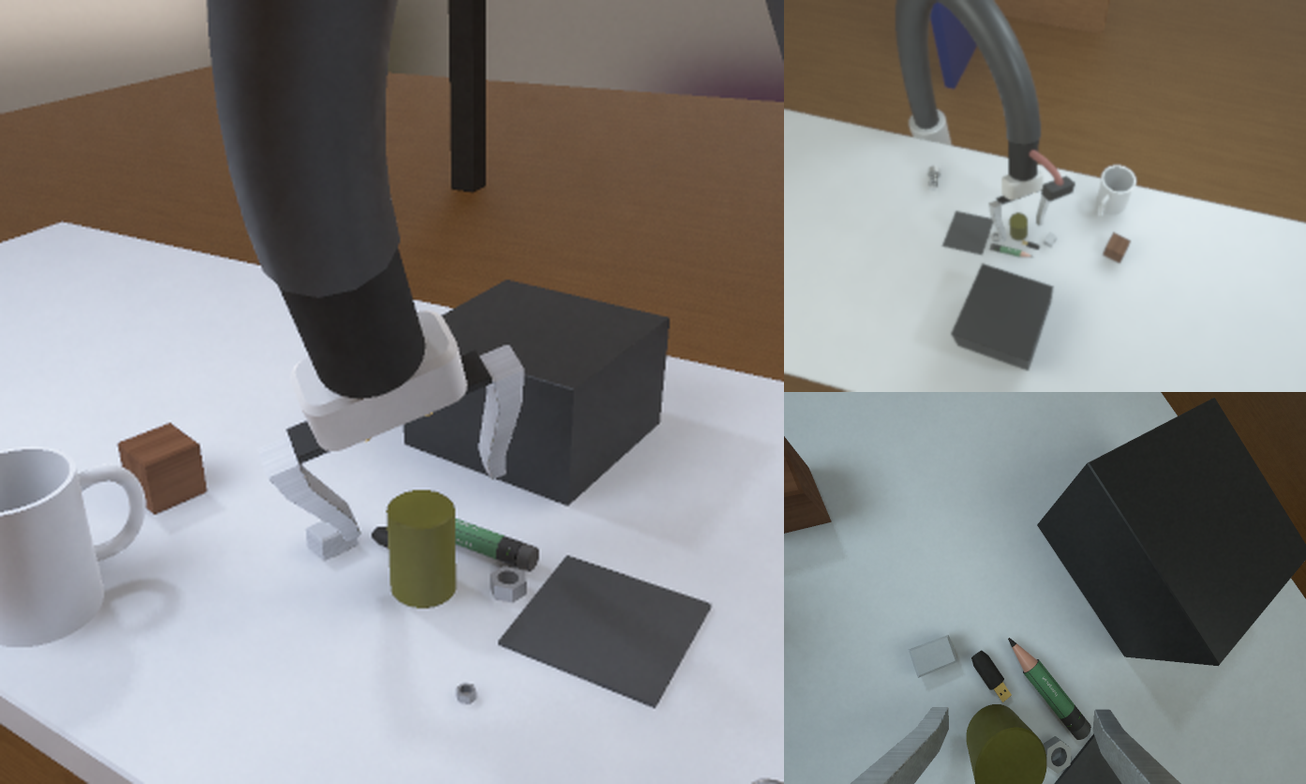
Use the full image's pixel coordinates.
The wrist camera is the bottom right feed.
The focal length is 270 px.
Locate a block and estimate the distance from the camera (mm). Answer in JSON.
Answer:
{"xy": [933, 656], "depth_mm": 171}

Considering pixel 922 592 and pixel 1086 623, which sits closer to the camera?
pixel 922 592

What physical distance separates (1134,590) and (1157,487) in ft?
0.216

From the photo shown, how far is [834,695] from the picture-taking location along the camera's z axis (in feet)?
0.530

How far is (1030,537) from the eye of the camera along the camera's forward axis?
0.753 feet

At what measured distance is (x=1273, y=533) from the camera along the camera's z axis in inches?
7.91

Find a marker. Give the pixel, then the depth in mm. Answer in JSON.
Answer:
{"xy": [1052, 693], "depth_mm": 196}

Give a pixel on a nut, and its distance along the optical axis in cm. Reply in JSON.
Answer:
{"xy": [1061, 759], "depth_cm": 20.0}

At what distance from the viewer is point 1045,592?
0.225m

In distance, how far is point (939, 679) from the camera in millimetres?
185

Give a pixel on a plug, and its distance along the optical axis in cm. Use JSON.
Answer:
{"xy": [990, 675], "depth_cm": 18.8}

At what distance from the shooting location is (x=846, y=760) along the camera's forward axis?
0.158 metres

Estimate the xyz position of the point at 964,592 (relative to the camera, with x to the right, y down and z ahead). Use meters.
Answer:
(-0.062, 0.003, 0.202)

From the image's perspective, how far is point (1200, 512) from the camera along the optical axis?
178 millimetres

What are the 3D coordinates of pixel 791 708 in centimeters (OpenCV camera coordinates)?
(-15.3, 7.2, 15.3)

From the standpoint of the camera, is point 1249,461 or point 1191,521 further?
point 1249,461

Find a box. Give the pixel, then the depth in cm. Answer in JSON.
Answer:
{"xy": [1176, 539], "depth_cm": 16.6}

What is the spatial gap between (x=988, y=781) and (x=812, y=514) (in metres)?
0.188

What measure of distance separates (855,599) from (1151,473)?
210mm

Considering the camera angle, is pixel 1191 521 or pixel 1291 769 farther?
pixel 1291 769

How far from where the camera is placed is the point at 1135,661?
0.245 m

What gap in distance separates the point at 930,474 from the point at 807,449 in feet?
0.266

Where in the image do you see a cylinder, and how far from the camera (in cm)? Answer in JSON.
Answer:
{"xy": [1004, 758], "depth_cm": 13.7}
